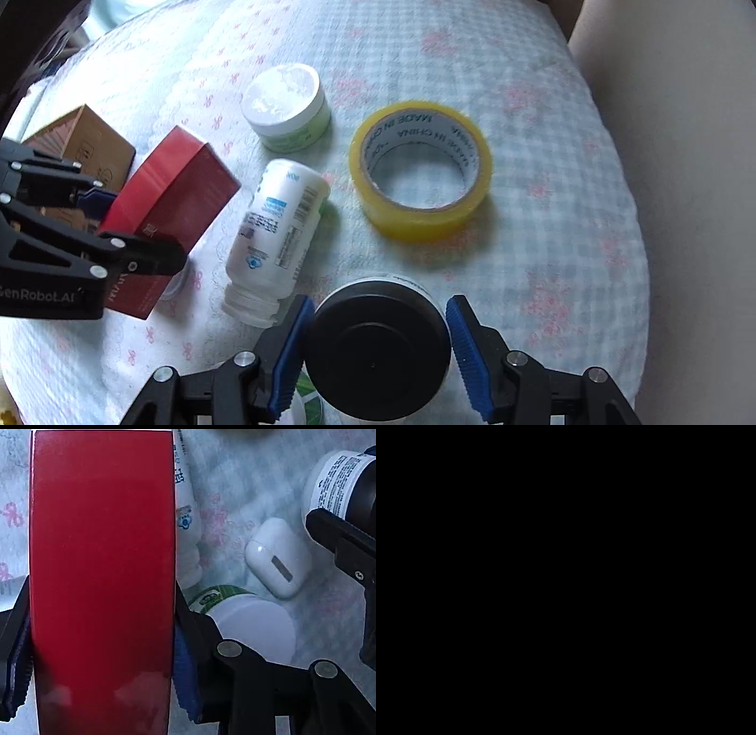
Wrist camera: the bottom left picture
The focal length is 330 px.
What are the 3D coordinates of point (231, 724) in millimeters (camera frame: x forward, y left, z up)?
(67, -11, -31)

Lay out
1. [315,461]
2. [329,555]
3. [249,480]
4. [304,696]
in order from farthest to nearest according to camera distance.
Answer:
[329,555] → [315,461] → [249,480] → [304,696]

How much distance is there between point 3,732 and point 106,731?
156 mm

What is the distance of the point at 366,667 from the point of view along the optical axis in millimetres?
347

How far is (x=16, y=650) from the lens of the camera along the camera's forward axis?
7.8cm

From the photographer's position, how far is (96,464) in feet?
0.277

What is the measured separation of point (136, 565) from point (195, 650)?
0.029 meters

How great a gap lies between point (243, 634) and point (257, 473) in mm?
119

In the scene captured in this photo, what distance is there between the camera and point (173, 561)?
9.7 cm

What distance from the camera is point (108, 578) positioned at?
0.091 metres

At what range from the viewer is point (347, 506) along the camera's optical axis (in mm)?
172

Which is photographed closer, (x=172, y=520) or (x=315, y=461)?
(x=172, y=520)

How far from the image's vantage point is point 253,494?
0.243m

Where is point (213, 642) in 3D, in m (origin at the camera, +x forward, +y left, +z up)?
(0.094, -0.008, -0.017)

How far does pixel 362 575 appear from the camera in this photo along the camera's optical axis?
0.157 m

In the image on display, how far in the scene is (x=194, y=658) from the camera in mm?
86

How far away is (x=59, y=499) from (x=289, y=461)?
218 mm

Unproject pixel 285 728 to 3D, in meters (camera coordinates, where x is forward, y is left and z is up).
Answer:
(0.285, -0.098, -0.140)

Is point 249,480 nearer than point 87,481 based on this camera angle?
No

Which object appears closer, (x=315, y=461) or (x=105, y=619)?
(x=105, y=619)

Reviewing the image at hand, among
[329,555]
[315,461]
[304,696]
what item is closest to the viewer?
[304,696]

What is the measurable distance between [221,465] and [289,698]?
184mm

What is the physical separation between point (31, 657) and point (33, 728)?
16.3 centimetres
